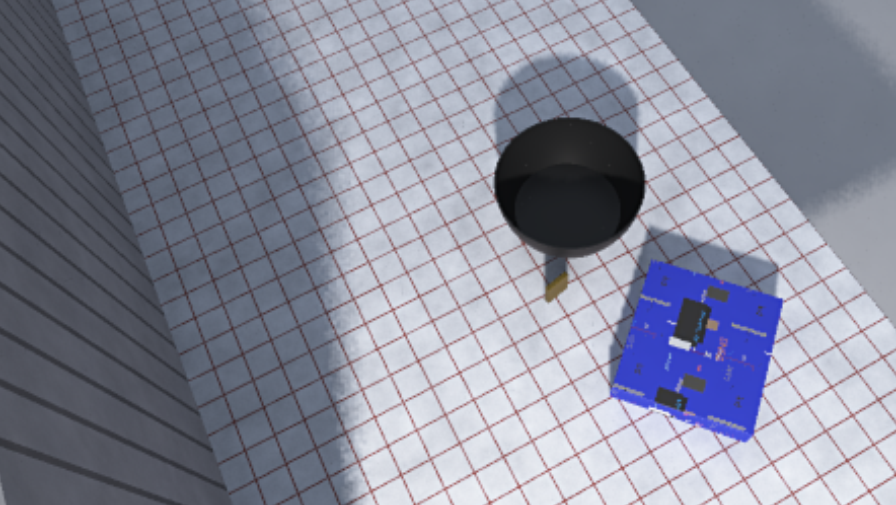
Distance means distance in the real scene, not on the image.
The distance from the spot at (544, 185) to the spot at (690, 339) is 32.1 cm.
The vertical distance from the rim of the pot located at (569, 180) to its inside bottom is 8.5 cm.
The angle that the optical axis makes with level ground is 64°.
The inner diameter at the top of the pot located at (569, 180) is 20.8 cm.
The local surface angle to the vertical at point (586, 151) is 22°.
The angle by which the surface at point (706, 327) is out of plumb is 90°.
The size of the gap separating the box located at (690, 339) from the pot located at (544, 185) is 5.2 cm.
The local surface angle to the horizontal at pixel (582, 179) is 1°.
